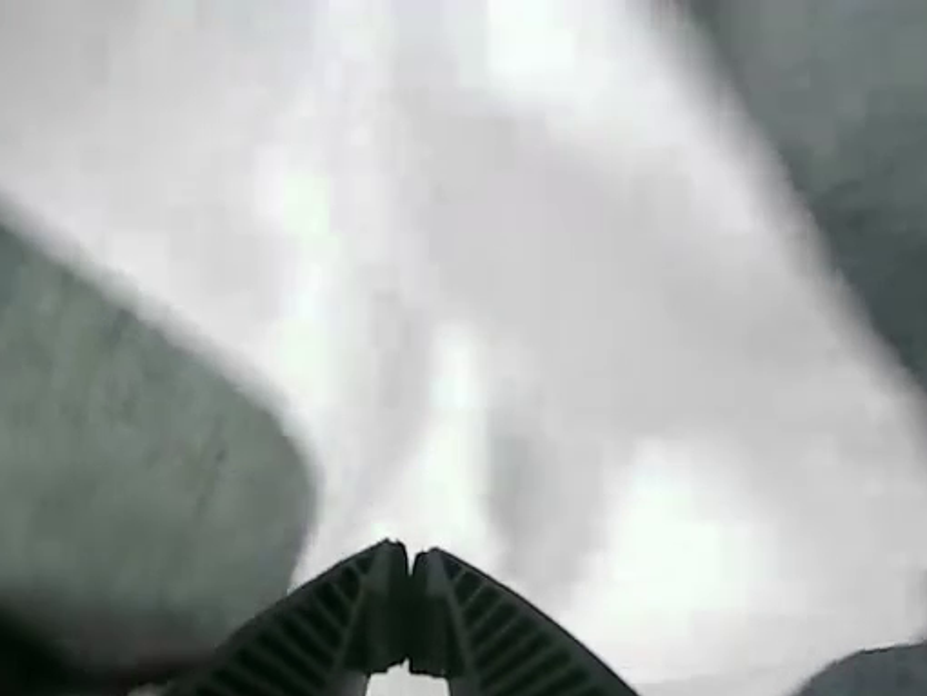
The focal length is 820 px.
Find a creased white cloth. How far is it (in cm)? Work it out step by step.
Pixel: (491, 240)
Edges: (288, 423), (703, 55)
Apparent span = √((703 - 288)² + (423 - 55)²) = 555 px
Actual span ≈ 11.4 cm
Distance from the camera = focal length × actual span / apparent span = 820 × 11.4 / 555 = 16.8 cm
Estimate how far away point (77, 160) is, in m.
0.15
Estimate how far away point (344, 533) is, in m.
0.21
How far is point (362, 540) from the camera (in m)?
0.21
